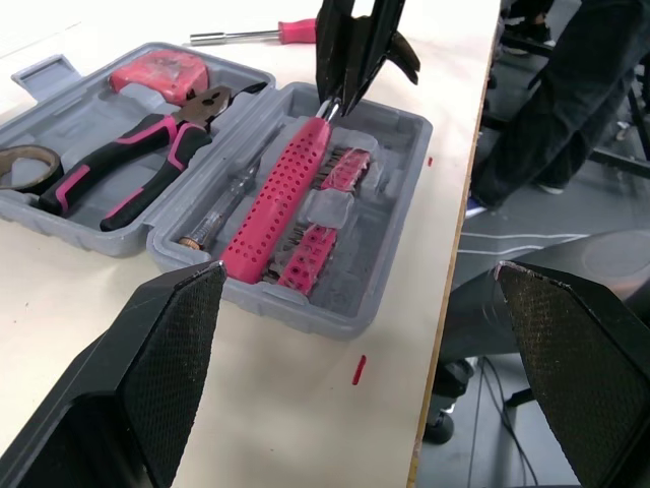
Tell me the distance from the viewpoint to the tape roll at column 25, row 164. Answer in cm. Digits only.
23.8
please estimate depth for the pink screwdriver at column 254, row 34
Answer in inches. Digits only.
16.0
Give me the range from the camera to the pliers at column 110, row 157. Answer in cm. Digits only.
24.4
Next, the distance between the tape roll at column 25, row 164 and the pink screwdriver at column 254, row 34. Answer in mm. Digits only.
260
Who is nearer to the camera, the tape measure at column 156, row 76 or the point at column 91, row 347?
point at column 91, row 347
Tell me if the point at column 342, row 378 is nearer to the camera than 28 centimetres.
Yes.
